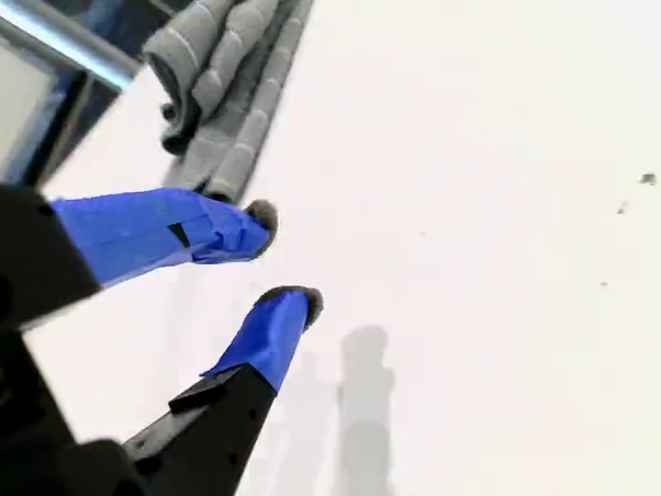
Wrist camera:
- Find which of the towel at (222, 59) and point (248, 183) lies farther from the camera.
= towel at (222, 59)
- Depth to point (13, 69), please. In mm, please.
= 1106
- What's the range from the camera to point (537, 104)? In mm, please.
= 148
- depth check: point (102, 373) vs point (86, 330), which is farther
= point (86, 330)
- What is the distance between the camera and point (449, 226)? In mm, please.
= 155
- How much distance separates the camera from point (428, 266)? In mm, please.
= 155
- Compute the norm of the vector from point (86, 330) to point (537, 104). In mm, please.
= 325
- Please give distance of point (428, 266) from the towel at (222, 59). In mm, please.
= 224
